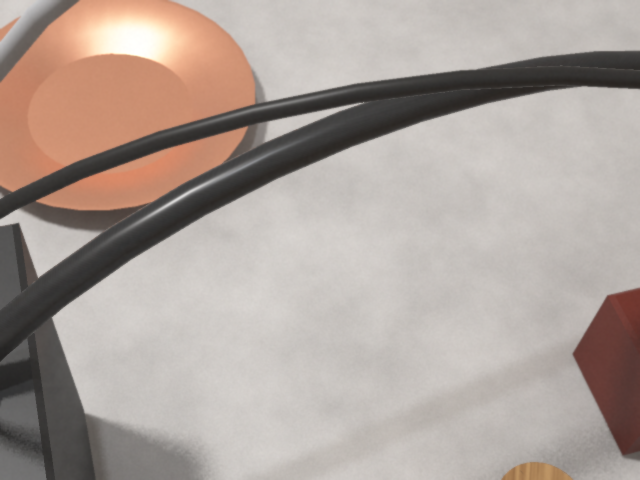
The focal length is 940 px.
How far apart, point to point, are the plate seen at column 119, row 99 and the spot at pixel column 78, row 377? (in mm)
169mm
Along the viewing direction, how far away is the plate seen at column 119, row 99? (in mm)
520mm
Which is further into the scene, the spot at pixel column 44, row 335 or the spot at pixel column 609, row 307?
the spot at pixel column 609, row 307
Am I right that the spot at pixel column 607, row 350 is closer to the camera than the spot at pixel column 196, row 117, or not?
yes
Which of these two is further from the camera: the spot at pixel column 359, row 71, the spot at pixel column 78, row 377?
the spot at pixel column 359, row 71
